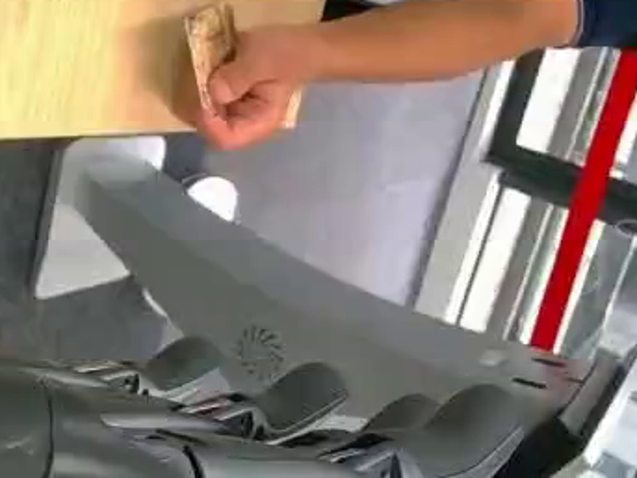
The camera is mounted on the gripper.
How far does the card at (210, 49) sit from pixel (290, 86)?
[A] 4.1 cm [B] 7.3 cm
B

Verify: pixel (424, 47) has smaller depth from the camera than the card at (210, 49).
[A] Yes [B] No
B

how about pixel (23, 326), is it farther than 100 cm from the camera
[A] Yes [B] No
A

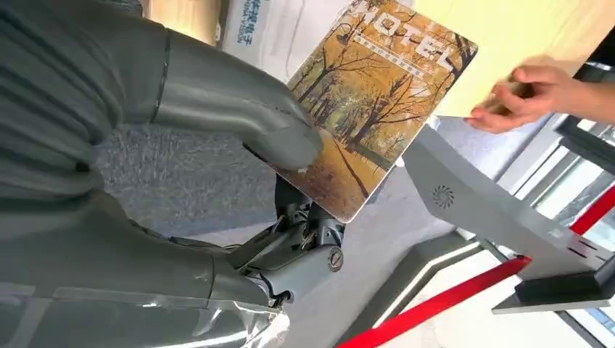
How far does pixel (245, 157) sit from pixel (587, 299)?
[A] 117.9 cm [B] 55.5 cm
A

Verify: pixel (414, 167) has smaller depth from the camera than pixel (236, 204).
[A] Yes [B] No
A

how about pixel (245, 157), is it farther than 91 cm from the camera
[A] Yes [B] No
A

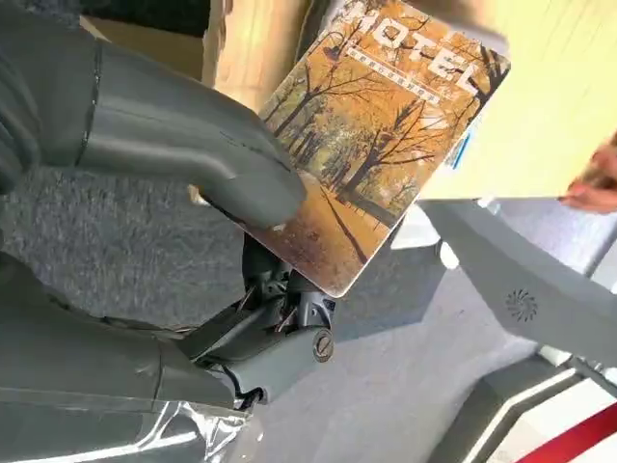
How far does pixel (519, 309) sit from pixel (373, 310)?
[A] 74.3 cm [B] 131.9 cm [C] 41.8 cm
A

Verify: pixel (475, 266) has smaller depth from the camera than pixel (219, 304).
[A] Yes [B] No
A

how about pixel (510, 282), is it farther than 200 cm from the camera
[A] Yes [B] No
B

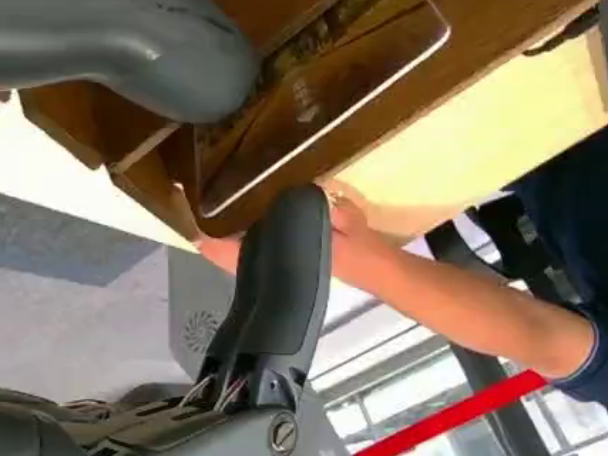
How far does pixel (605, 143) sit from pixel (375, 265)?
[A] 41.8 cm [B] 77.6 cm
A

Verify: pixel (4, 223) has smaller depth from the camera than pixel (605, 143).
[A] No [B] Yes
A

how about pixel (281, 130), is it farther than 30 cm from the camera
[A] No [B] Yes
A

